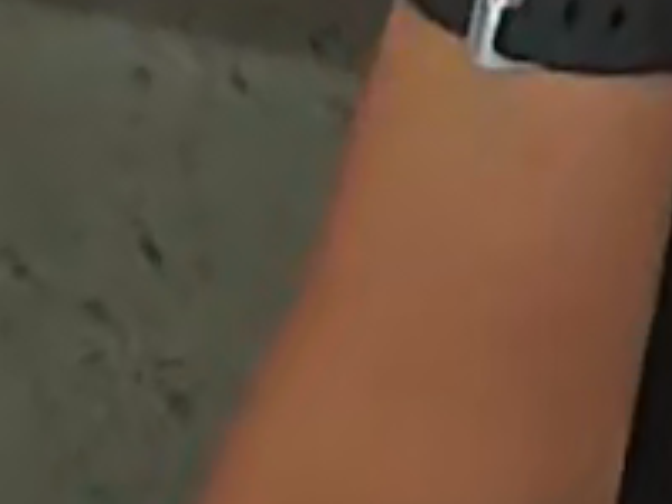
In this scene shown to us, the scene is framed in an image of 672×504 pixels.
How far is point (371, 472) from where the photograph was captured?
375mm

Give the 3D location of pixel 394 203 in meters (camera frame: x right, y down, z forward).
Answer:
(0.010, -0.008, 0.366)

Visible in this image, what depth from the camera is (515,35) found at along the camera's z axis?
33.8 centimetres

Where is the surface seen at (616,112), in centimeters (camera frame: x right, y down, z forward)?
(4.9, -2.5, 36.5)

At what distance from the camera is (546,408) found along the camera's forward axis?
14.77 inches

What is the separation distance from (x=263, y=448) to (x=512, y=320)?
1.99 inches

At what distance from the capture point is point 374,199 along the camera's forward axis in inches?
14.42

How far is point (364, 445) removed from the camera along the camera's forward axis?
14.76 inches

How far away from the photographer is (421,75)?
359 mm

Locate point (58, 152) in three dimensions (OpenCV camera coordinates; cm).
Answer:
(-20.9, -7.6, 161.4)

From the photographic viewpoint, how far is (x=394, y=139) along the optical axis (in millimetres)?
363

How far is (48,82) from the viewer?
1587 millimetres

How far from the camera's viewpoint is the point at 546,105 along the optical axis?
1.181ft
